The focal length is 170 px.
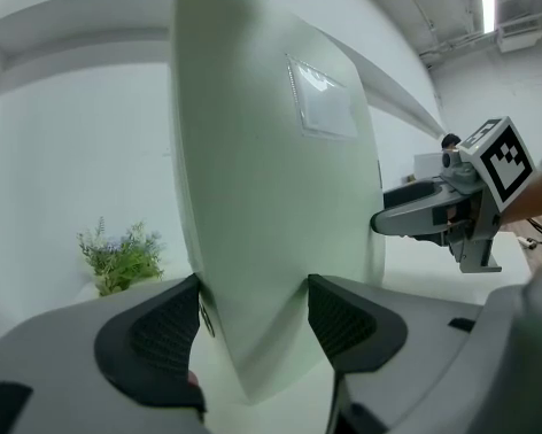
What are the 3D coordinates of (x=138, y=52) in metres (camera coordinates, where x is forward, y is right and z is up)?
(0.268, -0.369, 0.456)

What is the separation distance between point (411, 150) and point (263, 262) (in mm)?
1840

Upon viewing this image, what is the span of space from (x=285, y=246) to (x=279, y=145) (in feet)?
0.187

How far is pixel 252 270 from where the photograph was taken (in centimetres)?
8.6

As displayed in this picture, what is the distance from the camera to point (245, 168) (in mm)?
80

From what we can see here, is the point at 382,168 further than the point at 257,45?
Yes

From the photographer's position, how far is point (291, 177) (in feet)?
0.318

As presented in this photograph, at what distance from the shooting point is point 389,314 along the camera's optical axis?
0.169 feet

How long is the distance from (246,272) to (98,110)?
531 mm

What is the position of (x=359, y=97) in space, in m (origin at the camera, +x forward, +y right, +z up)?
(0.140, 0.093, 0.116)

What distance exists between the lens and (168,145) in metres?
0.370

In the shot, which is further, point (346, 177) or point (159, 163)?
point (159, 163)

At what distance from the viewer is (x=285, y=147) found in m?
0.094

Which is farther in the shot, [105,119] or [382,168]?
[382,168]

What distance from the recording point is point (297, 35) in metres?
0.094

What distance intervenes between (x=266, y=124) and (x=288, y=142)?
0.017m

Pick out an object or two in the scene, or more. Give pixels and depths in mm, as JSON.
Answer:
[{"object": "slab", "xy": [265, 183], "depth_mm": 88}]

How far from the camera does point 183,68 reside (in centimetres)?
5.6
